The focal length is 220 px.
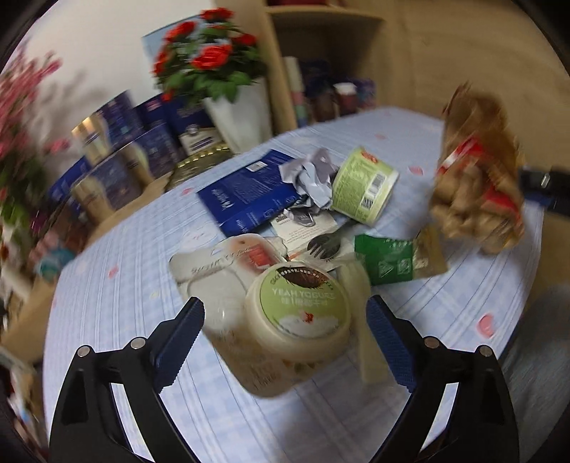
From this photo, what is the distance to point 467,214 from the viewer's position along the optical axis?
0.278ft

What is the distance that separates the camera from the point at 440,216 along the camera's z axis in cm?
10.1

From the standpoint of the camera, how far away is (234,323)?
0.153 meters

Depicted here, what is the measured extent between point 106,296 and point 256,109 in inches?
20.12

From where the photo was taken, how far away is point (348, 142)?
42.3 cm

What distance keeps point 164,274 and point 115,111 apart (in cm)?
54.9

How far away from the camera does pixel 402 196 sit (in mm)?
274

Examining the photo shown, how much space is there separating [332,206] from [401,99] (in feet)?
2.225

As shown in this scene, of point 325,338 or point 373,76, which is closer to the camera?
point 325,338

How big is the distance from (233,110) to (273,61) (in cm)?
15.9

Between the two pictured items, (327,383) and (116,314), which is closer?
(327,383)

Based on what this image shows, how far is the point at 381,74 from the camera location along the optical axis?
558 millimetres

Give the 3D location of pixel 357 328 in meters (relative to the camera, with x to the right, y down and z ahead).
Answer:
(0.060, 0.075, 0.161)

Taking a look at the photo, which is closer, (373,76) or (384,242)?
(384,242)

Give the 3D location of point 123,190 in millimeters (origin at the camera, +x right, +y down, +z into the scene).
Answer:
(-500, -143, 540)

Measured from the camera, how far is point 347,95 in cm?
55.7

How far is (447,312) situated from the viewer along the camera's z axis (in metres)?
0.153
